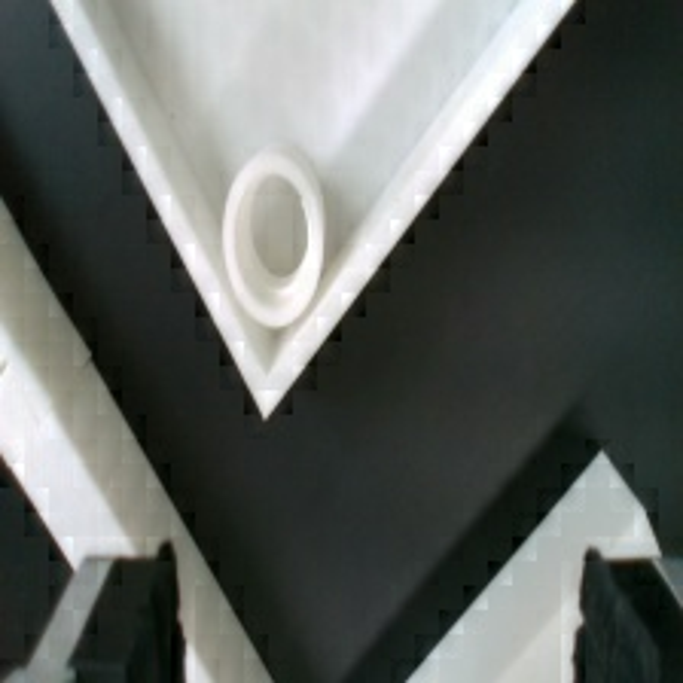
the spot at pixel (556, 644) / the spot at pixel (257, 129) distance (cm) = 17.8
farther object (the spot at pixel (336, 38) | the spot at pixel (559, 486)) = spot at pixel (559, 486)
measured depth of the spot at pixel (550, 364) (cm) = 20.1
